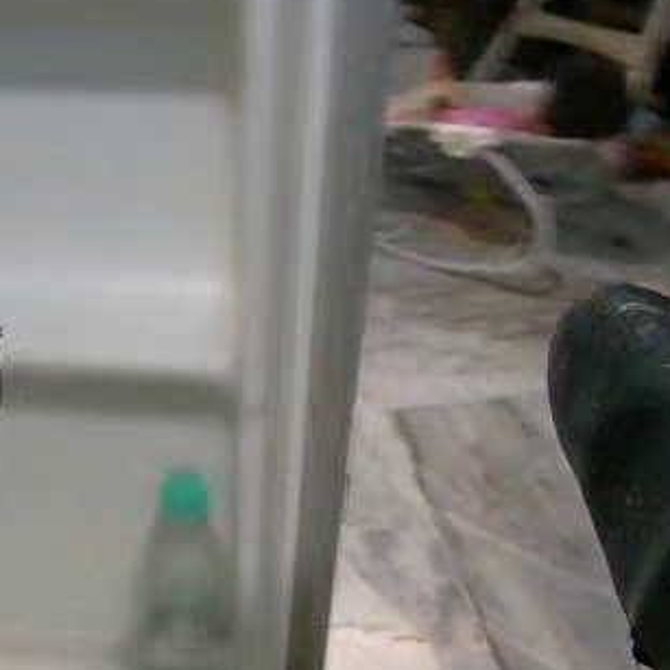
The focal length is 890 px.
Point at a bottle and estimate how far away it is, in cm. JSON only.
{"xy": [186, 638], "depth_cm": 54.3}
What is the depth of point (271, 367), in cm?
44.3
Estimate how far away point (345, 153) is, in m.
0.402
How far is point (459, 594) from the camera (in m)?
1.106
